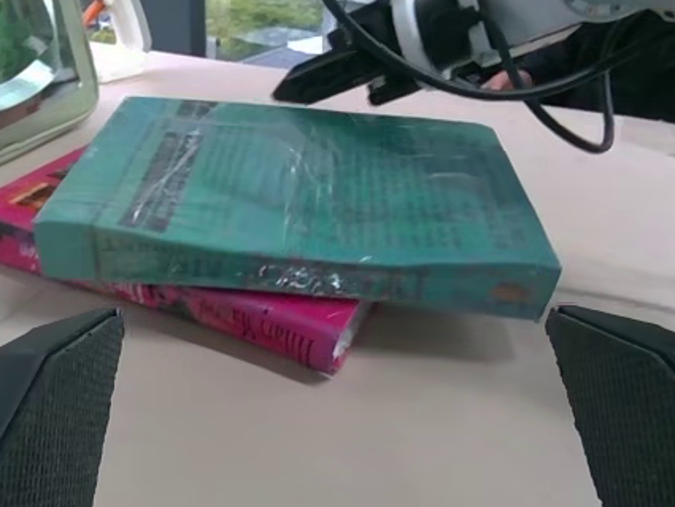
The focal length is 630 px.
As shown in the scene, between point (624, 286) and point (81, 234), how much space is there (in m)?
0.29

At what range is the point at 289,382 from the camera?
27.3 cm

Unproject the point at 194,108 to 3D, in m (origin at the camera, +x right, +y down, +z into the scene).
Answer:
(-0.095, -0.096, 0.414)

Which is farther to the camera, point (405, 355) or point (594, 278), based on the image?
point (594, 278)

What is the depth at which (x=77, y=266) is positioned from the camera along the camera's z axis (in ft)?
0.97

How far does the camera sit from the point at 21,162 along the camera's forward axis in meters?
0.46

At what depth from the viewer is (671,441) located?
0.07 meters

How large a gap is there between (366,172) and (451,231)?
0.07 metres

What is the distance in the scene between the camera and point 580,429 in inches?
3.74

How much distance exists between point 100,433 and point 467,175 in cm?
29.2

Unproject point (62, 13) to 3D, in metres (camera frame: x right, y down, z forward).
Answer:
(-0.215, -0.189, 0.480)

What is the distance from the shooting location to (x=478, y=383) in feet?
0.93

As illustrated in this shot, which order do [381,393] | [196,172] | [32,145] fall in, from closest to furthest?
[381,393] → [196,172] → [32,145]

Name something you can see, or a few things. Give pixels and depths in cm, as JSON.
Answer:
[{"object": "pink book", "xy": [234, 313], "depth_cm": 29.0}]

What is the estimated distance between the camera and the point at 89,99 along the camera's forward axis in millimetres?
524

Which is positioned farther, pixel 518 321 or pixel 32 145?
pixel 32 145

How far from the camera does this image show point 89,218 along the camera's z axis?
0.29 m

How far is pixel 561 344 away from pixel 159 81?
2.169 ft
